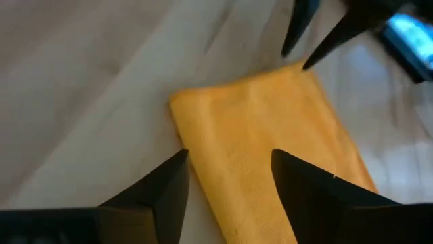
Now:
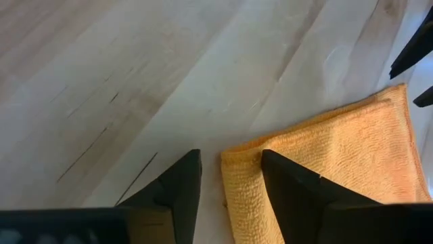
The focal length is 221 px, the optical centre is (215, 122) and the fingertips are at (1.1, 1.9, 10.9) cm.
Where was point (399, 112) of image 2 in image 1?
[305, 77]
